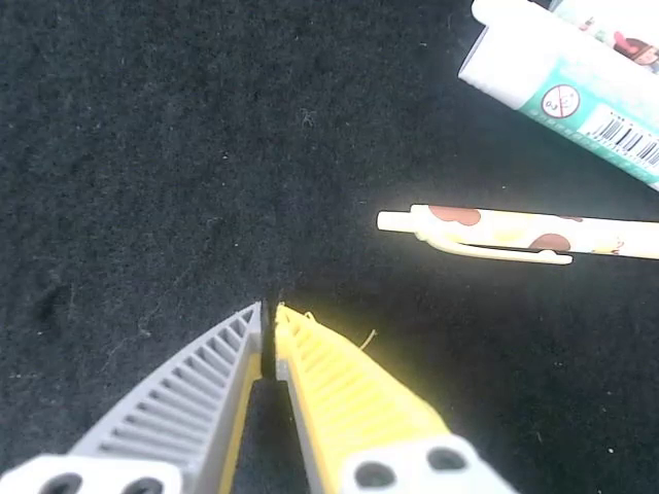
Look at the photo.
The straight-line distance between pixel x=65, y=291 and the teal-labelled tube seen at x=577, y=86 is sixteen centimetres.
The estimated depth of the yellow pen seen at x=515, y=233 from the camera is fourteen centimetres.
The range from the camera to pixel x=136, y=322 is fourteen centimetres.
Relative to the camera, pixel x=119, y=196 sits at a depth of fifteen centimetres.
